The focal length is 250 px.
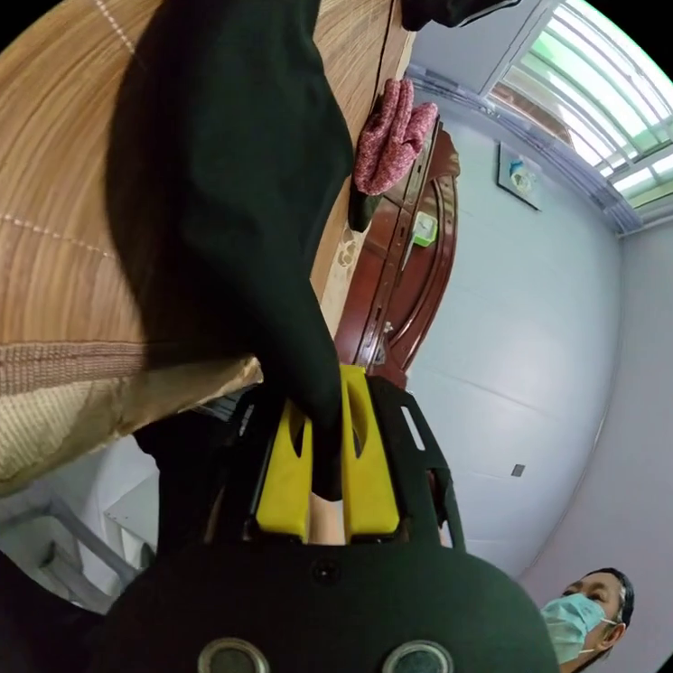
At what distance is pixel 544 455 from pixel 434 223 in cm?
255.3

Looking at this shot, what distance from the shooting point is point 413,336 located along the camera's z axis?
185.0 cm

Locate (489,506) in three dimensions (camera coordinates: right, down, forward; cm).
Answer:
(159.9, 165.4, 194.6)

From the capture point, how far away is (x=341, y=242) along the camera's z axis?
1384 mm

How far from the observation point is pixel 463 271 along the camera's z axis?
1994 millimetres

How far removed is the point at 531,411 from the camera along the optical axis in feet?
6.51

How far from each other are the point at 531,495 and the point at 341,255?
3109 millimetres

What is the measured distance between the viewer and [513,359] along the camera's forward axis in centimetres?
198.2

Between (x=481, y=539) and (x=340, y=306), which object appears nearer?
(x=340, y=306)

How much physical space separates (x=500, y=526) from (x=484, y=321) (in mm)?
2239

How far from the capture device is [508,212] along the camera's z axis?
6.853 ft

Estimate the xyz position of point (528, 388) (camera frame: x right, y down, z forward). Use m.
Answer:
(1.813, 0.425, 1.985)

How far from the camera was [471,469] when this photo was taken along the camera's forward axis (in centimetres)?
194.3

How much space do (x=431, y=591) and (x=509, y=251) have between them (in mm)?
2704

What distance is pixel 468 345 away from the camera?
196.7 cm

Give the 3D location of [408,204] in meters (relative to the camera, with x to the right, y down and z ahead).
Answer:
(0.530, -0.979, 1.734)

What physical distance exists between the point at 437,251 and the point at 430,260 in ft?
0.34

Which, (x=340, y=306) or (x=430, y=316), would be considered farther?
(x=430, y=316)

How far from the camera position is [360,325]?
1590 mm

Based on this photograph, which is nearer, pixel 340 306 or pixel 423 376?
pixel 340 306

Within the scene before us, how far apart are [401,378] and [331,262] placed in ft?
3.24
